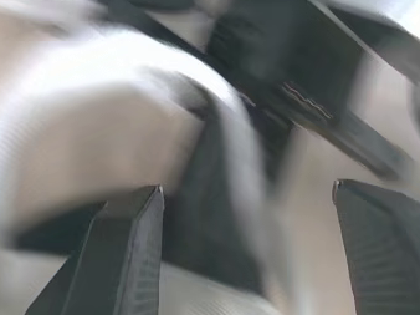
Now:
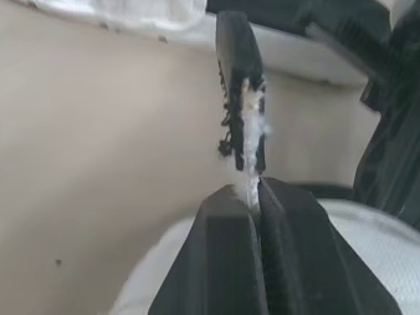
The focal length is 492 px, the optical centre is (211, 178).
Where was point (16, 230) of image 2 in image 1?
out of view
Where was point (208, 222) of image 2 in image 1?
on the gripper
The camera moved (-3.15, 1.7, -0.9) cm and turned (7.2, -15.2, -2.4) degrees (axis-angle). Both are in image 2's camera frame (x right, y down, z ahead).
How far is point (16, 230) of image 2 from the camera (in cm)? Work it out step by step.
In image 1: out of view, so can't triangulate
Estimated depth ~ 16.9 cm
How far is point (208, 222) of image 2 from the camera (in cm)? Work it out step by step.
In image 1: it moves with the camera, so can't triangulate
Estimated depth ~ 7.3 cm
